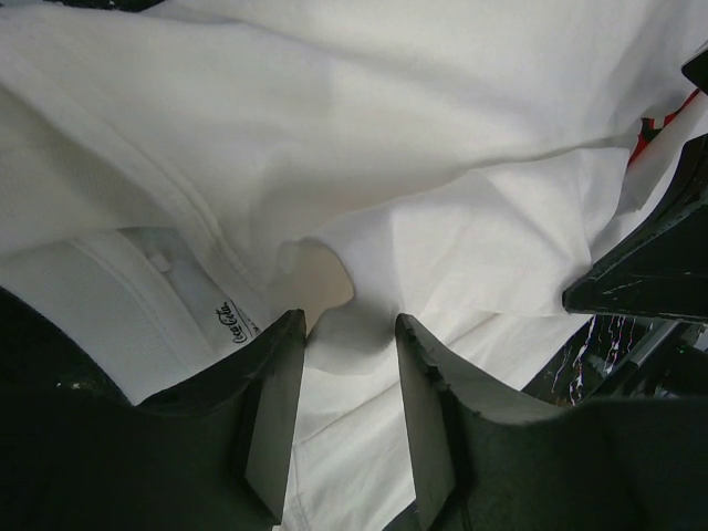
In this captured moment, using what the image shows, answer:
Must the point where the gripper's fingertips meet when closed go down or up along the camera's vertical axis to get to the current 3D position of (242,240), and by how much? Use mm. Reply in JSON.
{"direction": "up", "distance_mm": 29}

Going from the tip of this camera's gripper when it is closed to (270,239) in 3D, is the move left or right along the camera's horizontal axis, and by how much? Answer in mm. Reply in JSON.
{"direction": "left", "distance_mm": 26}

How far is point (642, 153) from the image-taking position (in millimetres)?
283

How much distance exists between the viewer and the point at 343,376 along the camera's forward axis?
0.600 feet

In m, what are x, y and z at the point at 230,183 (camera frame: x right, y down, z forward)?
(-0.037, -0.026, 0.127)

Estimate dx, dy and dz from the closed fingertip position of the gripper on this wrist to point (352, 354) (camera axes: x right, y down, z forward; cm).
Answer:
(0.1, 1.2, 0.8)

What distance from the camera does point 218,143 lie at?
0.121 metres

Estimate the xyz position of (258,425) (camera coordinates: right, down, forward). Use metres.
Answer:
(-0.018, 0.029, 0.080)

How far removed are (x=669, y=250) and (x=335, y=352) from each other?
18.5 centimetres

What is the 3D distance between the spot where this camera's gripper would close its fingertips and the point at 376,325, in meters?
0.011

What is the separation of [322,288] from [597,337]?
1.071ft

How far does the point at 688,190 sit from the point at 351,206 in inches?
7.50

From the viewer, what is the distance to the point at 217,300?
0.144m

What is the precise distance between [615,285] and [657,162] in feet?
0.370

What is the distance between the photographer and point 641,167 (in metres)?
0.277

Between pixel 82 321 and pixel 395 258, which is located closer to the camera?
pixel 82 321

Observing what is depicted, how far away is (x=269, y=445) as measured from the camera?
3.57 inches

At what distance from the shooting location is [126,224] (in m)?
0.119

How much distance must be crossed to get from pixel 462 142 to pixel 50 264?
0.495 ft

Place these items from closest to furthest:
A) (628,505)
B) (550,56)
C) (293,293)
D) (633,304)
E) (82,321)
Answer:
(628,505), (82,321), (293,293), (550,56), (633,304)

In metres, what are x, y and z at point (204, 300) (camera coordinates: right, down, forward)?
(-0.050, 0.010, 0.141)

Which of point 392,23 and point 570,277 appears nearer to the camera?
point 392,23

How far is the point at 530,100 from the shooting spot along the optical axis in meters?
0.196

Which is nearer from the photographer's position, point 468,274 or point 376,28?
point 376,28

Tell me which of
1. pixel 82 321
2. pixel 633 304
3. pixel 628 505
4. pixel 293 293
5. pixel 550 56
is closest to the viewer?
pixel 628 505

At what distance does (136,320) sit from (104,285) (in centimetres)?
1.5

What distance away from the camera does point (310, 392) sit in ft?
0.575
